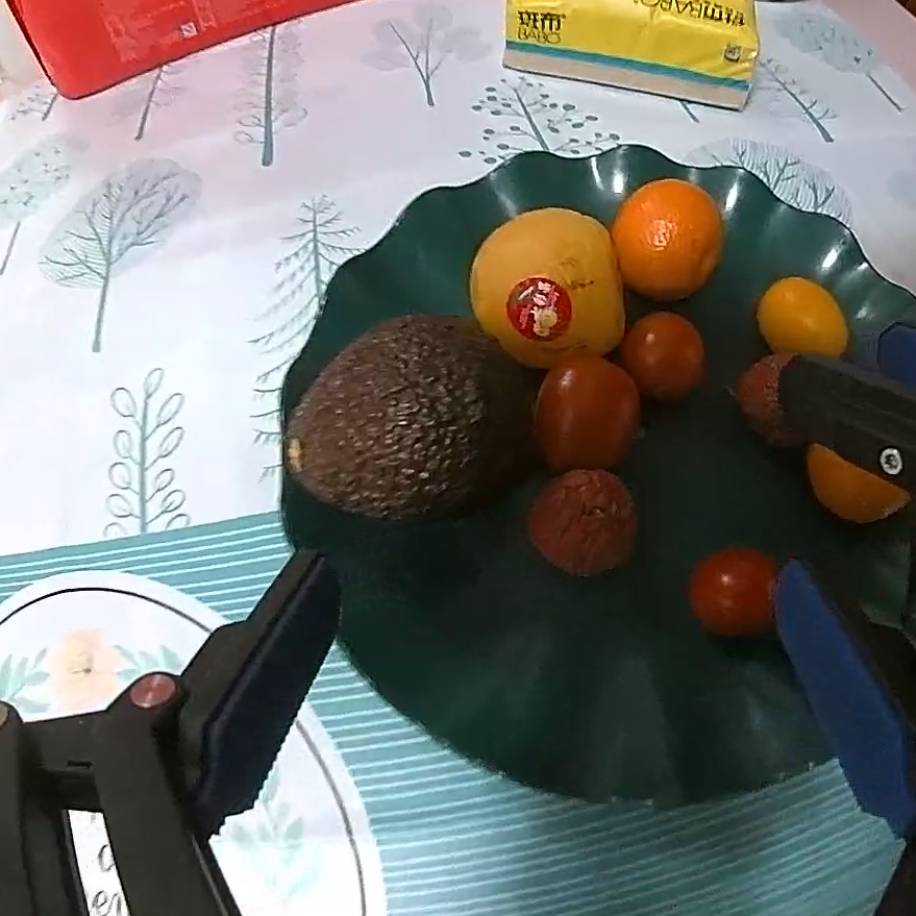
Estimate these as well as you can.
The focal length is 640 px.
If the yellow tissue pack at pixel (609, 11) slid into the avocado, which way would the avocado get knocked from the camera's view, right or left?
left
Sorting by position in the frame with the highest in the image listed first, which of the avocado or the yellow tissue pack comes first?
the yellow tissue pack
In a vertically flipped version of this photo, is the yellow tissue pack on the right or left?
right
Viewed upside down, would the avocado look lower in the photo than the yellow tissue pack?
no
